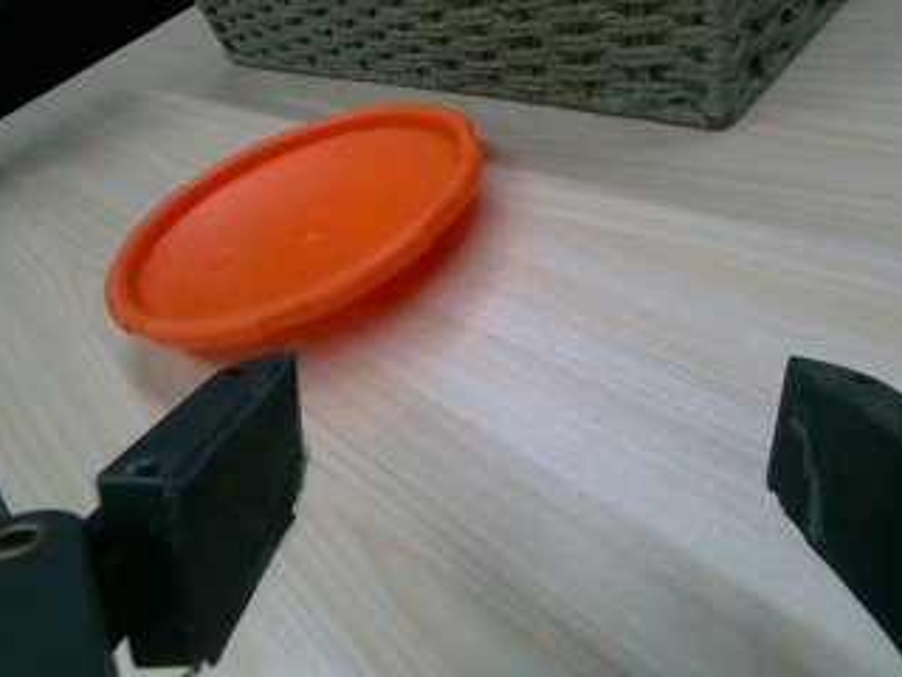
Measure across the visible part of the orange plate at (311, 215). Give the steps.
True size ≈ 14.2 cm
Edges: (116, 317), (474, 138)
Size in the image = √((474 − 116)² + (317 − 138)²) = 400 px
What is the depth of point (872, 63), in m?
0.218
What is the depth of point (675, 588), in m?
0.123
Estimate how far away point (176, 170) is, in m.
0.348
